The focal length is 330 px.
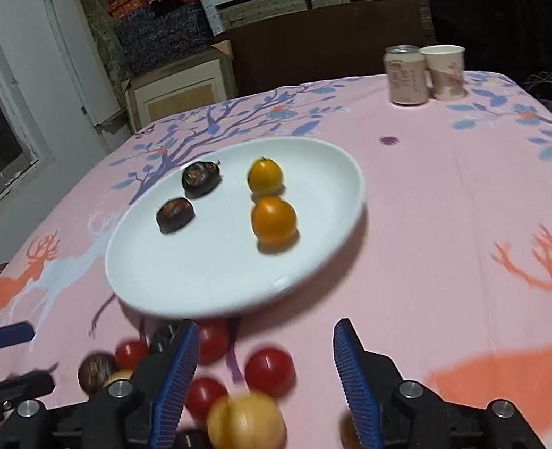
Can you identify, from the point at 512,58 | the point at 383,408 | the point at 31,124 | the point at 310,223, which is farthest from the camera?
the point at 31,124

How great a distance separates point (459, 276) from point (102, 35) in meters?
1.924

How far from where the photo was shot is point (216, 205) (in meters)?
0.361

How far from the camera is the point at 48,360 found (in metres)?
0.243

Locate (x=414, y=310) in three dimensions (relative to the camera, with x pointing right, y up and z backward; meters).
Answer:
(0.093, -0.057, -0.200)

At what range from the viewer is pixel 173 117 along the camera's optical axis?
30.15 inches

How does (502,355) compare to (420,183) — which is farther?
(420,183)

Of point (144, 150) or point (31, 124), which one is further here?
point (31, 124)

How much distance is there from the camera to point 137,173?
530 millimetres

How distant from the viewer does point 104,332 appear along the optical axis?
0.259 m

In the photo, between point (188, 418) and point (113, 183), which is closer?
point (188, 418)

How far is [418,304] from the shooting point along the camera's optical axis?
0.204 meters

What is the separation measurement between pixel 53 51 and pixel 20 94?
0.920ft

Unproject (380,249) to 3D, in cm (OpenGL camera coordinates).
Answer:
(8.4, -2.0, -25.2)

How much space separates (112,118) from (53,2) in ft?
2.502

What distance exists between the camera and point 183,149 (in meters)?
0.547

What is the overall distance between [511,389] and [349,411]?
0.326 feet

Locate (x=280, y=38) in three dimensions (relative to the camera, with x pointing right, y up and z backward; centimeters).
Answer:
(2.2, 79.7, -124.3)

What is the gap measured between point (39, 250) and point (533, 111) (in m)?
0.776

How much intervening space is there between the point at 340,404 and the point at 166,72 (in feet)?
5.396

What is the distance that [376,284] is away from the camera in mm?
227

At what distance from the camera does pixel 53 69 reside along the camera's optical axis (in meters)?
1.181

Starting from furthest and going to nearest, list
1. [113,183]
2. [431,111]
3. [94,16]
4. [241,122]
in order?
[94,16] > [241,122] > [113,183] > [431,111]
